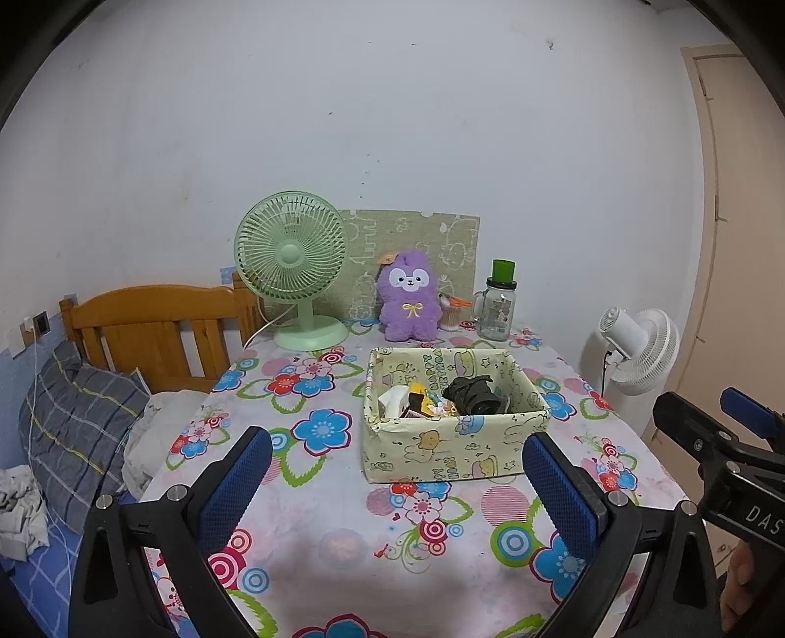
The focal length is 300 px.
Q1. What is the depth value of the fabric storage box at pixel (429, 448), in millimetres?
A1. 278 millimetres

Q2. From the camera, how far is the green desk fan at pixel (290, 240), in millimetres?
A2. 475 millimetres

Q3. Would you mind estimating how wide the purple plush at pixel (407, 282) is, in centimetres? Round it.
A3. 13 centimetres

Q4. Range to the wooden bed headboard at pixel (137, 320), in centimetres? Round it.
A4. 68 centimetres

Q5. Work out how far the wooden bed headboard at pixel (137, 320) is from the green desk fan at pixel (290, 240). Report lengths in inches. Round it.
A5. 26 inches

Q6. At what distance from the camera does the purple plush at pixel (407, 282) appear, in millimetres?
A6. 662 millimetres

